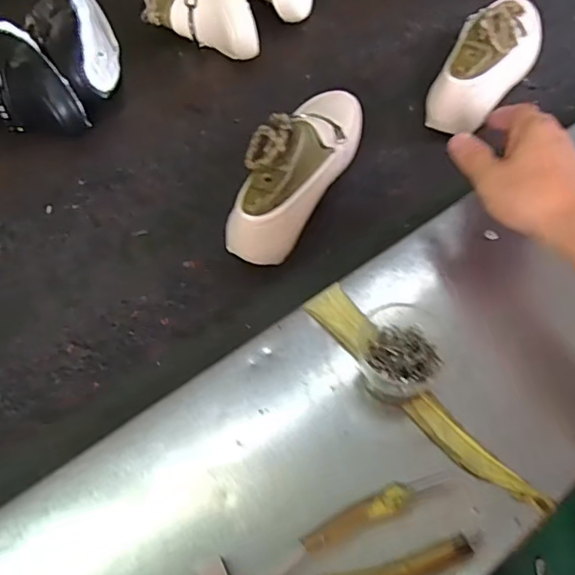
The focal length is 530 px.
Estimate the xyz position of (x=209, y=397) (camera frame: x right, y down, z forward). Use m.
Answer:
(-0.057, 0.082, 0.385)

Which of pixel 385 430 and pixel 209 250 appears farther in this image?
pixel 209 250

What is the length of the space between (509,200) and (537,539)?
0.81 meters

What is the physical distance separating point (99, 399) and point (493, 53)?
517 mm

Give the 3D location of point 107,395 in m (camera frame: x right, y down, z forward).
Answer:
(-0.146, 0.088, 0.423)

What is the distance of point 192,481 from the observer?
0.34m

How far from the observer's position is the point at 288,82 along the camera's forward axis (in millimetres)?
664

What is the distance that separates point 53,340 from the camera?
18.03 inches

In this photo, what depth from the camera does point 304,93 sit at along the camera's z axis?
656 millimetres

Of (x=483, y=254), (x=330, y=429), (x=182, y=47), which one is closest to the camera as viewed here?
(x=330, y=429)

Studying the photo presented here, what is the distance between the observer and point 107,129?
611 mm

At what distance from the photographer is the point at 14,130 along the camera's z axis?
0.60 m

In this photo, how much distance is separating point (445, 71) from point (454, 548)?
46.5 centimetres

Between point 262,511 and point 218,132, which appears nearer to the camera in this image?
point 262,511

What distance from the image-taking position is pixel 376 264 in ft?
1.50

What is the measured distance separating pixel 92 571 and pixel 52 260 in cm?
29.8

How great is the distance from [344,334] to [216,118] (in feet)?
1.14

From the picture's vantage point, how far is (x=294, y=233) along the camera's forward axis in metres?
0.49

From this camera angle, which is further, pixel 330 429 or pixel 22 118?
pixel 22 118

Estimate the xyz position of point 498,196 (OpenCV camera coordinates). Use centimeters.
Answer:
(15.8, -6.7, 40.0)

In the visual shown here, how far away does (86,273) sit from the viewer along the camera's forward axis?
1.631ft

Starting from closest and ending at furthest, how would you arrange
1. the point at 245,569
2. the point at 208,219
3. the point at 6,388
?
the point at 245,569 → the point at 6,388 → the point at 208,219

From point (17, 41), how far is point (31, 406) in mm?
400
